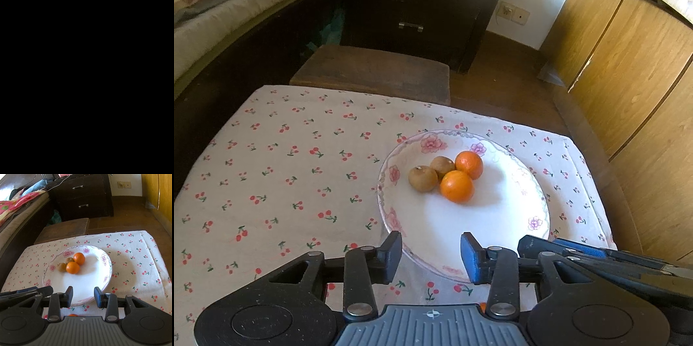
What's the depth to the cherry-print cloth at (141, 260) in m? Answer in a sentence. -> The z-distance from the camera to the cherry-print cloth at (141, 260) is 0.247 m.
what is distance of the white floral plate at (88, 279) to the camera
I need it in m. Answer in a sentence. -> The camera is separated from the white floral plate at (88, 279) by 0.246 m.
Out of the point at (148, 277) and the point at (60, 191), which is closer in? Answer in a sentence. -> Of the point at (148, 277) and the point at (60, 191), the shallower in depth is the point at (148, 277).
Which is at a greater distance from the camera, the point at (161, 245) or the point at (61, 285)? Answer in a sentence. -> Seen from the camera, of the point at (161, 245) and the point at (61, 285) the further one is the point at (161, 245).
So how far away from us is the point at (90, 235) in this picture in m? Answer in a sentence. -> The camera is separated from the point at (90, 235) by 0.371 m.
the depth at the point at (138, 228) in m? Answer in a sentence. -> The scene depth at the point at (138, 228) is 0.730 m.
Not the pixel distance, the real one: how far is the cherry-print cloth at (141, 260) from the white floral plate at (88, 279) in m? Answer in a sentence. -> The distance of the cherry-print cloth at (141, 260) from the white floral plate at (88, 279) is about 0.159 m.
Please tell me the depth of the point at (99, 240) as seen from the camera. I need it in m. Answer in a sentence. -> Measured from the camera, the point at (99, 240) is 0.341 m away.
